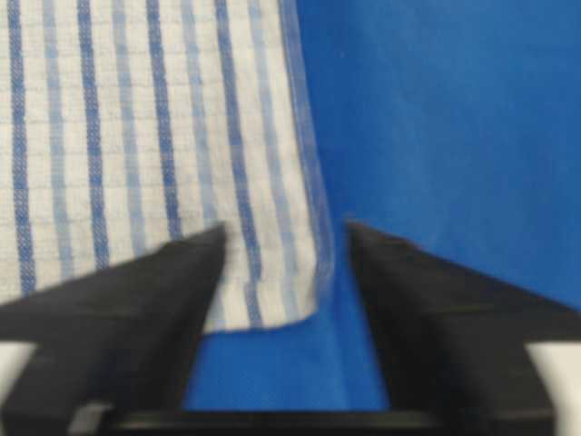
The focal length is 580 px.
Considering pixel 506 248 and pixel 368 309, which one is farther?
pixel 506 248

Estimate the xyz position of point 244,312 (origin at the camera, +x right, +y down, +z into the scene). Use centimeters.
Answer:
(-1.3, 3.5, 20.8)

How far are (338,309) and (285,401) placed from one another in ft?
0.124

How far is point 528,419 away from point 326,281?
0.131 m

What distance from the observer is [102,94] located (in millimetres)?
216

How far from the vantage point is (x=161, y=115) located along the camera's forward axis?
217 millimetres

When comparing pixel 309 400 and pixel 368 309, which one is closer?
pixel 368 309

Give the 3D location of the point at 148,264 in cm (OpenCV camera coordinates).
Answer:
(-2.8, 1.1, 12.1)

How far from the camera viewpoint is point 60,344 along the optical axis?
0.090 m

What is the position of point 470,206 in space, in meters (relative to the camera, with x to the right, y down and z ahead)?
(0.071, -0.003, 0.216)

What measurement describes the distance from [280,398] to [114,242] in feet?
0.267

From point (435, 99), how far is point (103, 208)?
5.17 inches

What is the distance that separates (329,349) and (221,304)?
43 millimetres

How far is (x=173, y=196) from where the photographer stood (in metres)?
0.212

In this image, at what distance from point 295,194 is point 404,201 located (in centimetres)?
4.0

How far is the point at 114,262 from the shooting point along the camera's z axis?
0.677 ft

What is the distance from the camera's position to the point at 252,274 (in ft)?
0.690

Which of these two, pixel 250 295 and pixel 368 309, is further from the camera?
pixel 250 295

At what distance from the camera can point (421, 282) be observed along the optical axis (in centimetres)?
10.9

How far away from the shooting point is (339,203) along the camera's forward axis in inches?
8.48

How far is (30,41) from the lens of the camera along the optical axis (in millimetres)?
218
